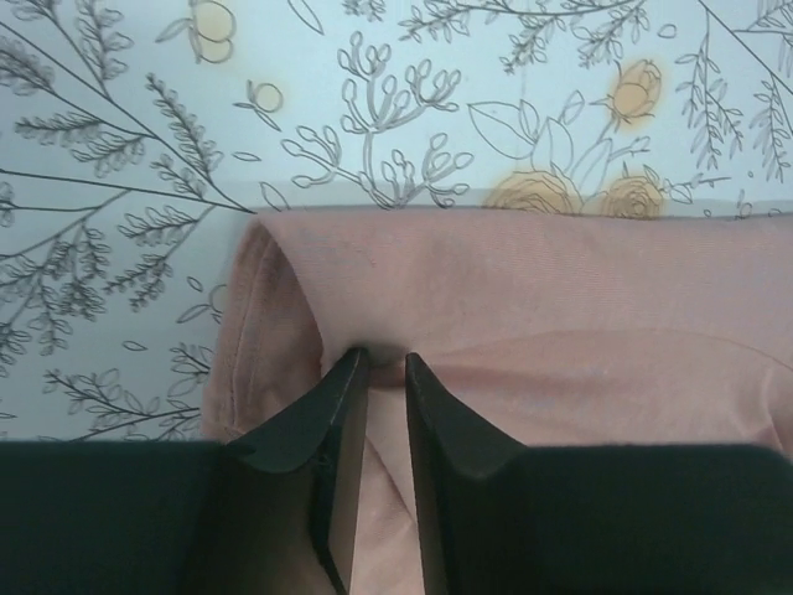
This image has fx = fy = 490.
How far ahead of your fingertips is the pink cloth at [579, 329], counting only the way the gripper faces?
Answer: About 22 millimetres.
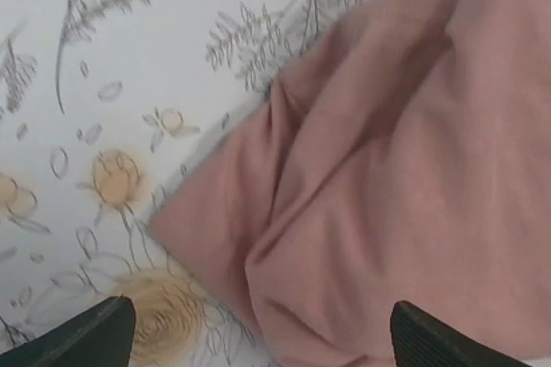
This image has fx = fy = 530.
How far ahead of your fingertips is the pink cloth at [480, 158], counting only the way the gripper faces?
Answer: About 39 millimetres.
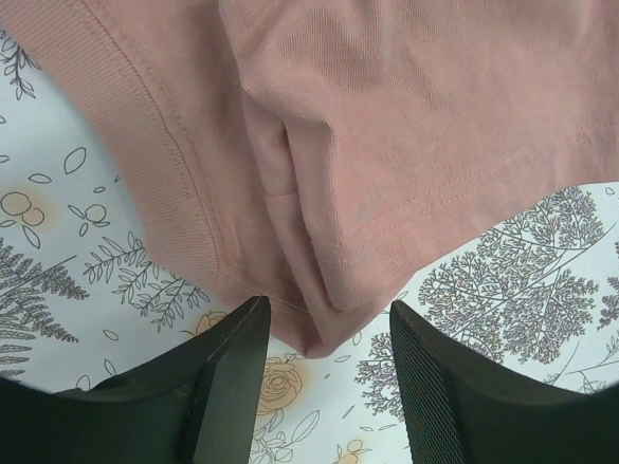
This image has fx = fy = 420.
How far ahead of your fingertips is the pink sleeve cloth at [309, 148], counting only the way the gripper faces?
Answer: About 22 millimetres.
